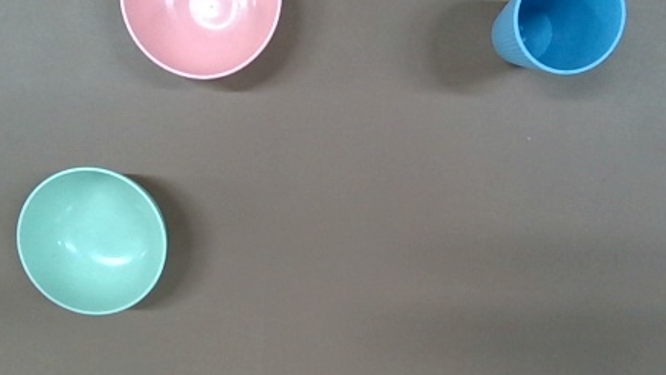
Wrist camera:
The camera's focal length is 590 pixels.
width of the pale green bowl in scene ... 13 centimeters
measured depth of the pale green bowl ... 58 centimeters
